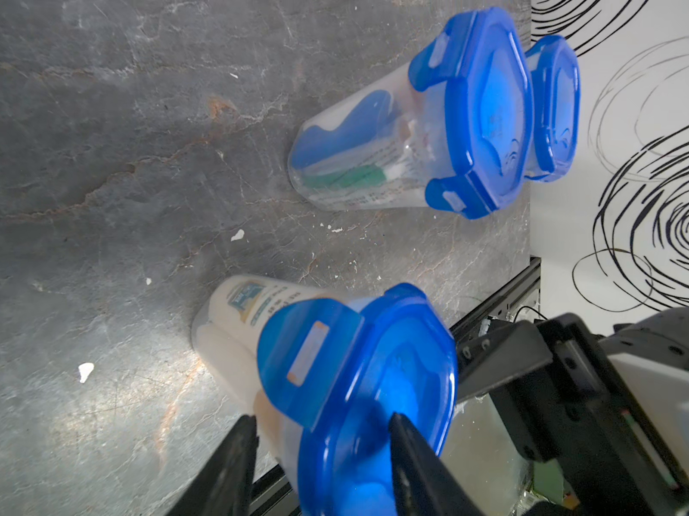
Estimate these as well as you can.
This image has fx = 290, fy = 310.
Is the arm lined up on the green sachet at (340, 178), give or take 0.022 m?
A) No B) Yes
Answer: A
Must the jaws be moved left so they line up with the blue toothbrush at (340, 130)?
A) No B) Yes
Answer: A
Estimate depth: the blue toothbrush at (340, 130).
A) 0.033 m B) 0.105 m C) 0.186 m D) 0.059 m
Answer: C
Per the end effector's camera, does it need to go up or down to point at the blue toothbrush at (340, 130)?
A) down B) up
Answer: B
